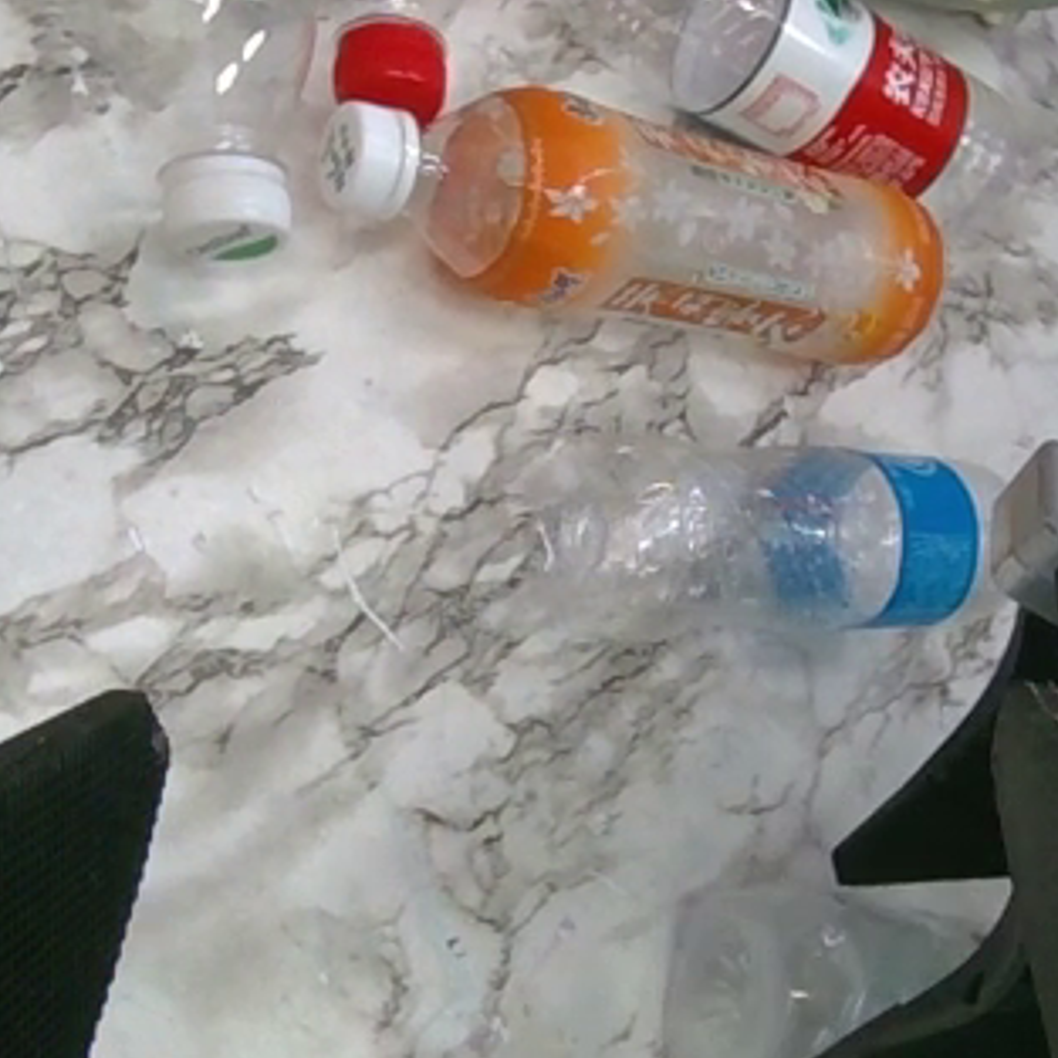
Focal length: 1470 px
Q1. teleop here, will the orange bottle located at (691,228) fit between the pads at 20mm open? Format: JSON
A1. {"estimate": false}

Q2. Along the viewing direction, how far away is the orange bottle located at (691,228) (mm)? Format: JSON
A2. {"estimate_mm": 446}

Q3. Along the viewing direction, how far away is the blue-label bottle located at (789,535) (mm)? Format: JSON
A3. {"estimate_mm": 503}

